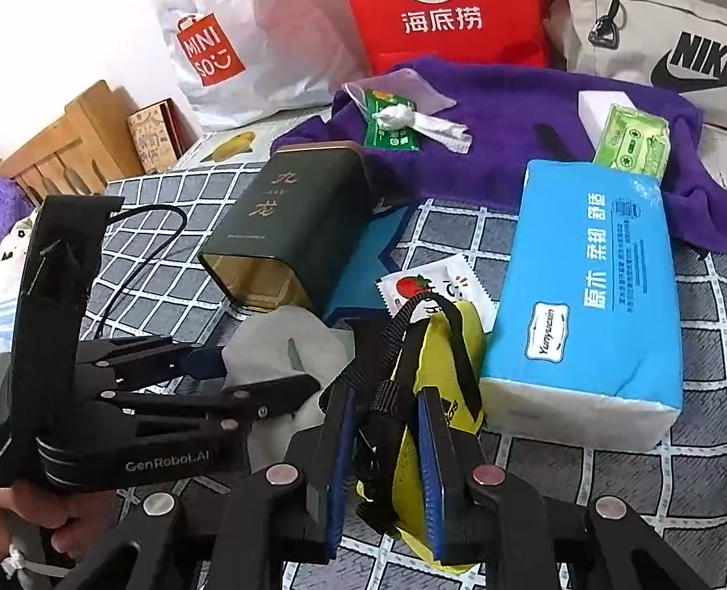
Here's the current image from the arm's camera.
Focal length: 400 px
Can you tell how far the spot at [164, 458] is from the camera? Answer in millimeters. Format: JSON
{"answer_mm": 125}

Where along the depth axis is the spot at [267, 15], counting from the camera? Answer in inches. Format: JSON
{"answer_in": 14.7}

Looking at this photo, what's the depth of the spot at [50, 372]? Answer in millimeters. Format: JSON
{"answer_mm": 110}

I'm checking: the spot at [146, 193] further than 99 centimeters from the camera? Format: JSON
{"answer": false}

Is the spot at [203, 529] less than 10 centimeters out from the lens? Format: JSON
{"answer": true}

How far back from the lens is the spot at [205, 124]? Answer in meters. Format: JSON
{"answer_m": 0.549}

